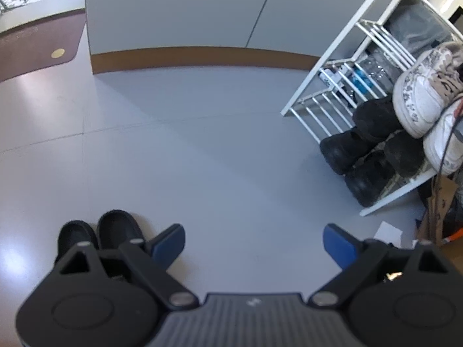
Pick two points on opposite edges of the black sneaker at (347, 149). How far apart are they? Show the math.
Actual size ≈ 9.4 cm
Edge pixels: (334, 134), (356, 160)
Size in the image = √((356 - 334)² + (160 - 134)²) = 34 px
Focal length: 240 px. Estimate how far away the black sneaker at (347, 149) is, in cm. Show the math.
Depth = focal length · actual size / size in the image = 240 · 9.4 / 34 = 66.4 cm
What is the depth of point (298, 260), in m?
0.559
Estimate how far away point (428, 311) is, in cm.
4.5
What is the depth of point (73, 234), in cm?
38.2
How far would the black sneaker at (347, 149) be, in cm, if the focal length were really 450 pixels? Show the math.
Depth = focal length · actual size / size in the image = 450 · 9.4 / 34 = 124.4 cm
